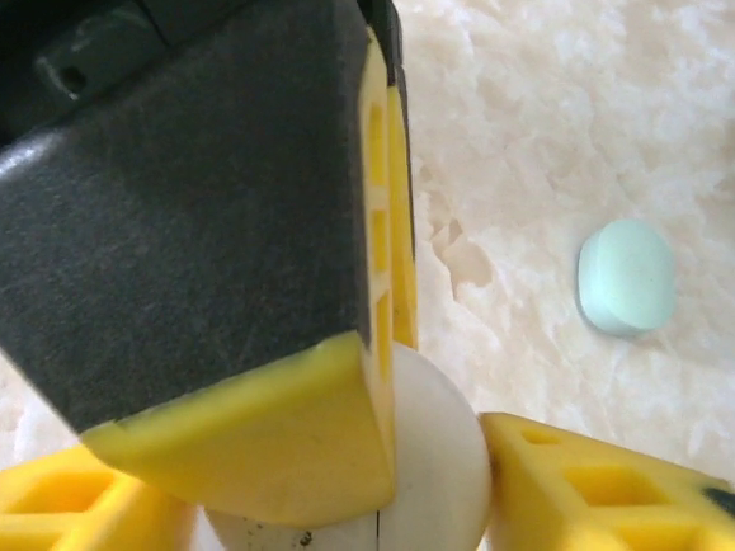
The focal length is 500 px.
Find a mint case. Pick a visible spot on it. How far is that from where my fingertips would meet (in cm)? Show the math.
Where the fingertips would meet: at (340, 440), depth ≈ 9.3 cm
Mint case: at (626, 277), depth ≈ 24.7 cm
Ahead = object depth - fingertip depth = 24.7 - 9.3 = 15.4 cm
Right of the fingertips ≈ 14.4 cm
Down from the fingertips ≈ -2.3 cm
Distance = sqrt(ahead^2 + right^2 + down^2) = sqrt(15.4^2 + 14.4^2 + (-2.3)^2) = 21.2 cm
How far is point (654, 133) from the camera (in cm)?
31.3
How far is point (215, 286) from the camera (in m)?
0.046
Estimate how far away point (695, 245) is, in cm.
28.6
